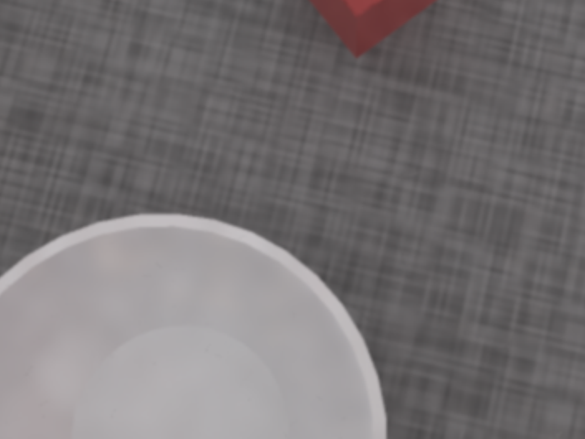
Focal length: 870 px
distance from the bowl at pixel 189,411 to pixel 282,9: 0.12 m
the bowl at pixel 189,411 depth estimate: 0.23 m
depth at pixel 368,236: 0.24 m
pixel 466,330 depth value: 0.24 m
